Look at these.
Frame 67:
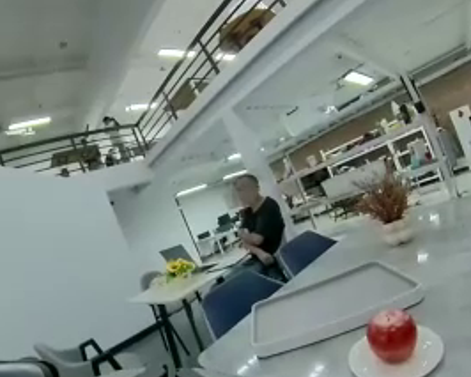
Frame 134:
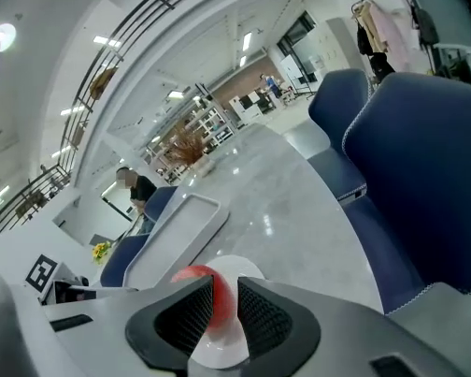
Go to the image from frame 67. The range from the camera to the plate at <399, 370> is 1.1 ft.
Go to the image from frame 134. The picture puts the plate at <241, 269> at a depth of 0.6 ft.
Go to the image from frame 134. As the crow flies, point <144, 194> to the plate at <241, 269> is 5.7 ft.
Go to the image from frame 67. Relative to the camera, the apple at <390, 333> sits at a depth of 1.1 ft.
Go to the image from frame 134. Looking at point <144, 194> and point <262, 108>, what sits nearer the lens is point <144, 194>.
